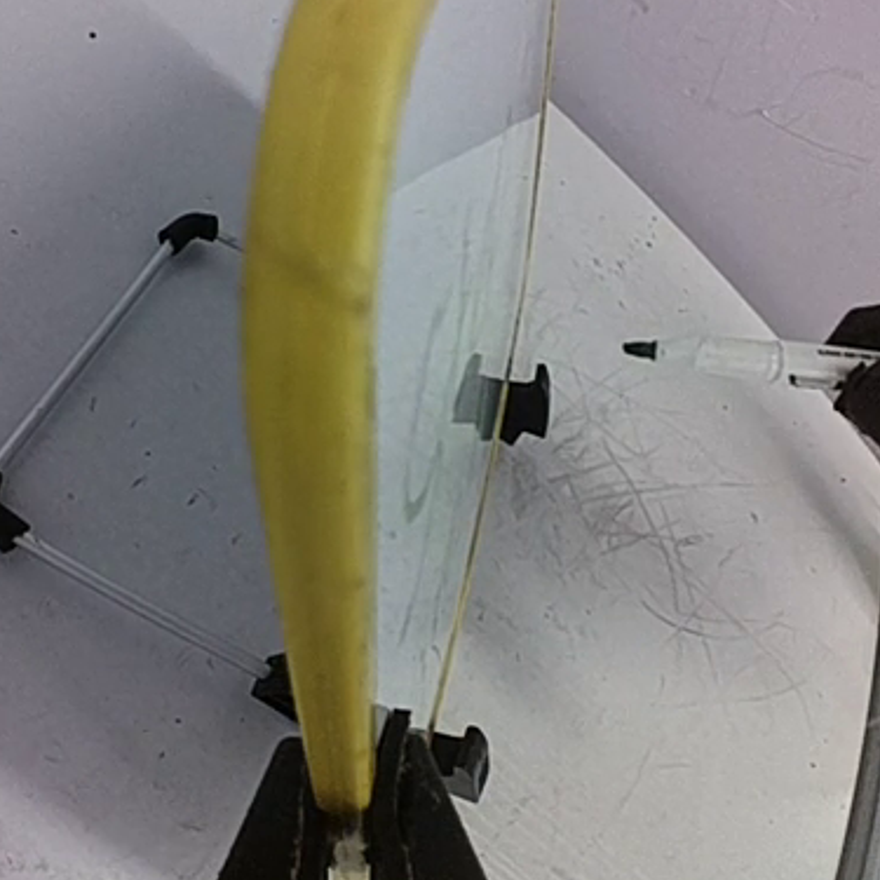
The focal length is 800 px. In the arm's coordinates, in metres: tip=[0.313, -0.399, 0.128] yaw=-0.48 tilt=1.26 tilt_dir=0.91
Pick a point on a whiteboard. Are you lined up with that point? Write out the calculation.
Whiteboard: pixel (320, 348)
Going straight down, the gripper lands at: (123, 850)
Error right in the image ≈ -0.039 m (measured in the arm's xy plane; from this camera angle, the point appears right of the landing spot)
Error up in the image ≈ 0.001 m
Image right, in the arm's axes = (cos(yaw), sin(yaw)) = (cos(-0.48), sin(-0.48)) = (0.887, -0.462)
Image up, in the arm's axes = (-sin(yaw), cos(yaw)) = (0.462, 0.887)
Move = error right * image right + error up * image up = -0.039 * (0.887, -0.462) + 0.001 * (0.462, 0.887) = (-0.034, 0.019) m
New position = tip + move = (0.313, -0.399) + (-0.034, 0.019) = (0.279, -0.380) m
Length of the move = sqrt((-0.034)^2 + 0.019^2) = 0.039 m
Lined up (within 0.02 m)? 0.039 >= 0.02, so no
